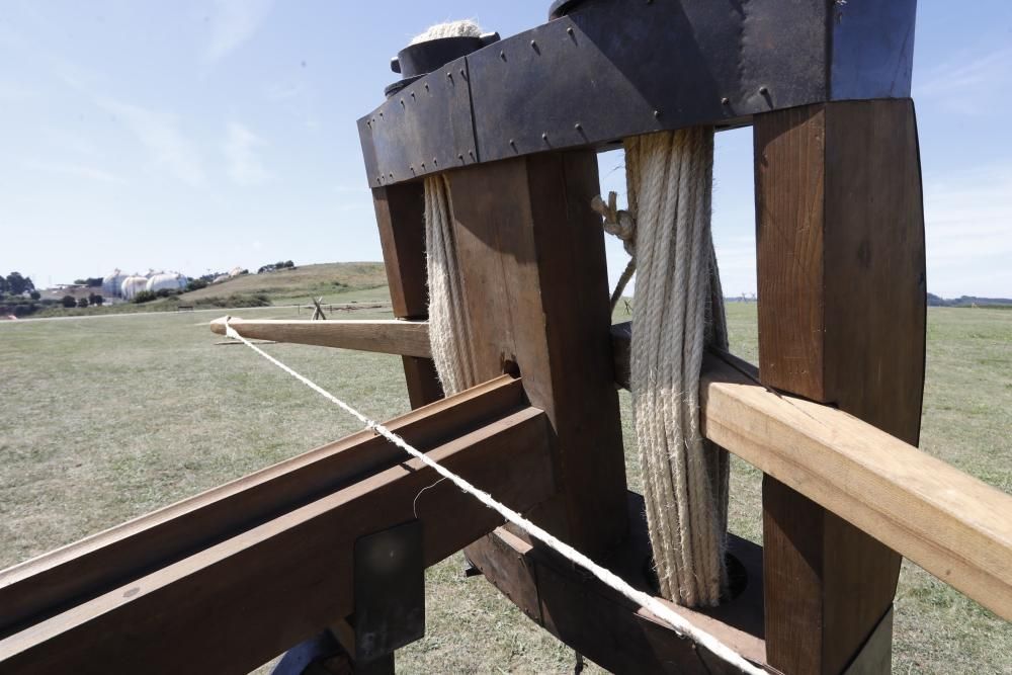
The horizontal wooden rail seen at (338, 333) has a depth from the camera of 1696 millimetres.
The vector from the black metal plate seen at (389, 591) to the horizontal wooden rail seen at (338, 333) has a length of 881 millimetres.
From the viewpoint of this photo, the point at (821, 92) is 731 millimetres away.
